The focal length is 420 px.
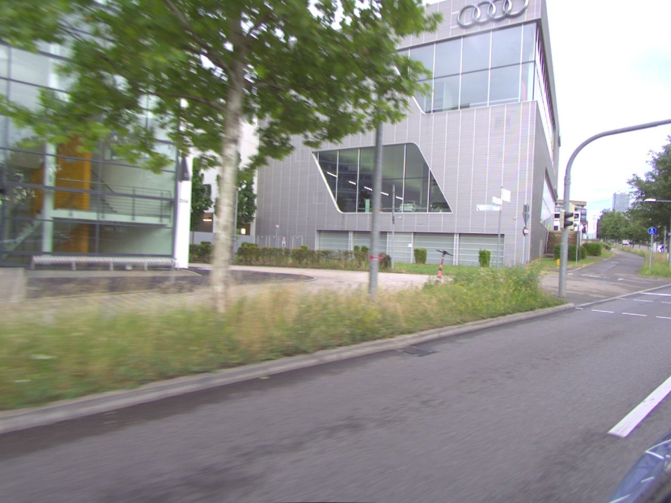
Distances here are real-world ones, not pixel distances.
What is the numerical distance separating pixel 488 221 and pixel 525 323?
29184 millimetres

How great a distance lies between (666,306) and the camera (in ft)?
40.4

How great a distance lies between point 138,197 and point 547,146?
140ft

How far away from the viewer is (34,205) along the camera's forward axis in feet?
47.9

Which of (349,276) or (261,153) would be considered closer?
(261,153)

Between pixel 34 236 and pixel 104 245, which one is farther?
pixel 104 245

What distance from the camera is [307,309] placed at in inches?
278

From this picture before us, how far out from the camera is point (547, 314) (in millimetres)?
10250

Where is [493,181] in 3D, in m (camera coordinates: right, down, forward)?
(13.59, -5.81, 36.12)

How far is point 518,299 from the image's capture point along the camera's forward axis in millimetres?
10069

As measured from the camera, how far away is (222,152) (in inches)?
236

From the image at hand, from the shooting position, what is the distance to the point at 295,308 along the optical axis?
258 inches

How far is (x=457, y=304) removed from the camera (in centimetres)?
919

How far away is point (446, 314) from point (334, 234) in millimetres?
36701

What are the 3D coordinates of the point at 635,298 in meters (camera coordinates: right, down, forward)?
(10.10, 1.51, 14.31)

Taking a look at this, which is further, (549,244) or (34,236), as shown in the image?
(549,244)

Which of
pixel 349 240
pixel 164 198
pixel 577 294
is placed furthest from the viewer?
pixel 349 240

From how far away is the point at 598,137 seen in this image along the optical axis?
13.4 m

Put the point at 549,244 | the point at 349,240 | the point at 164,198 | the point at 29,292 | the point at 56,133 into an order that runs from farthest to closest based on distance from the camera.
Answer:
1. the point at 549,244
2. the point at 349,240
3. the point at 164,198
4. the point at 29,292
5. the point at 56,133

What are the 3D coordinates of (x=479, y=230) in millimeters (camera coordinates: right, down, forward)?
(12564, -1775, 36601)

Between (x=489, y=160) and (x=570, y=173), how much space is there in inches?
931

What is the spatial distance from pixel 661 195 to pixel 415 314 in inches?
1308

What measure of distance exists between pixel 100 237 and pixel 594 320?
19.9 meters
